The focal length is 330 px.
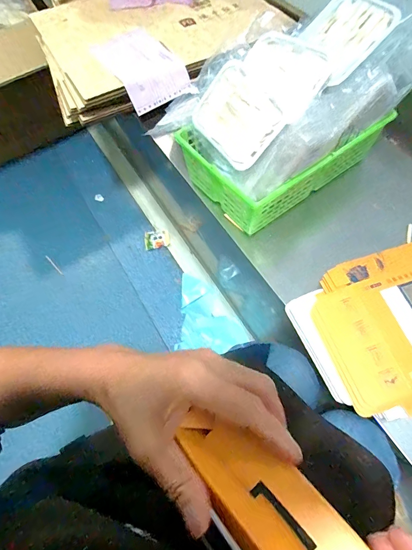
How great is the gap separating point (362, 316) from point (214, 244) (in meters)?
0.60

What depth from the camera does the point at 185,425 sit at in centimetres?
20.6

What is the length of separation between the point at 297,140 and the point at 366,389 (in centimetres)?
34.0

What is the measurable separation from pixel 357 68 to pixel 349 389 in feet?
1.50

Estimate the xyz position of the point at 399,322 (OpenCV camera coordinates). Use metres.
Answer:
(0.270, 0.066, 0.463)

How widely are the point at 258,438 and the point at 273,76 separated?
495 mm

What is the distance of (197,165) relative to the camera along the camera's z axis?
621 mm

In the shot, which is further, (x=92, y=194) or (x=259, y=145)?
(x=92, y=194)

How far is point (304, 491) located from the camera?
0.629 feet

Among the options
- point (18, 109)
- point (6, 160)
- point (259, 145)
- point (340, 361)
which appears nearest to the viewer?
point (340, 361)

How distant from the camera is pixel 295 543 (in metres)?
0.18

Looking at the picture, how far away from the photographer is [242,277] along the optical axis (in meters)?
0.97

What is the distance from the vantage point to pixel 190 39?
75.9 cm

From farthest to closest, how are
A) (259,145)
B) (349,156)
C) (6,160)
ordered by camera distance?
(6,160) → (349,156) → (259,145)

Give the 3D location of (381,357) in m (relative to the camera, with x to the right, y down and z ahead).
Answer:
(0.235, 0.111, 0.443)

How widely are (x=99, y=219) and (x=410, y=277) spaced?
0.94m

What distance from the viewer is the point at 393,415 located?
0.42m

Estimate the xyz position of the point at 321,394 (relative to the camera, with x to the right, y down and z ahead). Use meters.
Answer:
(0.160, 0.167, 0.460)

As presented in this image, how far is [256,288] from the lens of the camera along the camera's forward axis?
975 millimetres

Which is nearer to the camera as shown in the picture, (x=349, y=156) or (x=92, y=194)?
(x=349, y=156)

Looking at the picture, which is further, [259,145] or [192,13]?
[192,13]

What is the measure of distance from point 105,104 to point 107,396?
2.167 feet

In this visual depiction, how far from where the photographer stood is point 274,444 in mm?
200
